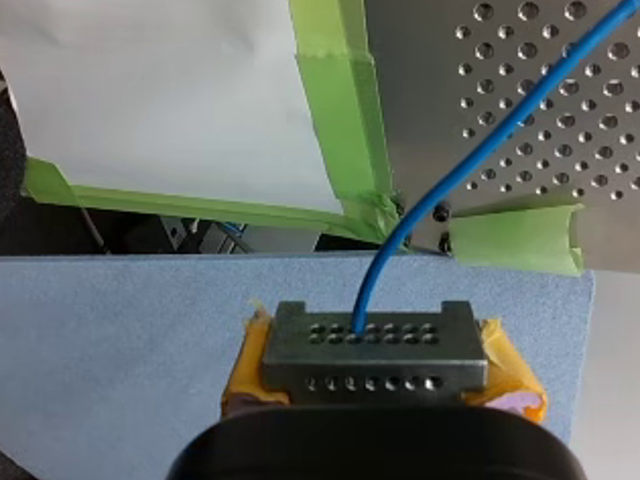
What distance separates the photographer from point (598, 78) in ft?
0.938

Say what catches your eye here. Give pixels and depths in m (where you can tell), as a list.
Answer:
- blue-grey sheet [114,350]: 0.551 m
- drilled metal plate [376,365]

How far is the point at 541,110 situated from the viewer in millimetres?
311

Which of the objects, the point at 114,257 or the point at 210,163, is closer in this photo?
the point at 210,163

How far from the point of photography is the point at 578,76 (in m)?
0.289

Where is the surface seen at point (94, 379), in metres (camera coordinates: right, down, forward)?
(-0.211, 0.131, 0.591)

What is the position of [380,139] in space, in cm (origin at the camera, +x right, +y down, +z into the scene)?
(3.6, -6.0, 36.3)

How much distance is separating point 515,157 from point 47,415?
55.5 cm

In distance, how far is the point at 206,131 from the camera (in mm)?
411

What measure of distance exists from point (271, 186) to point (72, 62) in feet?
0.488

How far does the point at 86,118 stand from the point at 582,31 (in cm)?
33.6

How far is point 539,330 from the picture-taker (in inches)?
17.97

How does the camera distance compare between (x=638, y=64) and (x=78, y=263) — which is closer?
(x=638, y=64)

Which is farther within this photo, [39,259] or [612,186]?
[39,259]

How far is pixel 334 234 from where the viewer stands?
0.456 metres

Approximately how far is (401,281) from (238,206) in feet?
0.444

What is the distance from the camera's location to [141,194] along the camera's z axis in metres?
0.498

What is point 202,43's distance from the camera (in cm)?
35.6
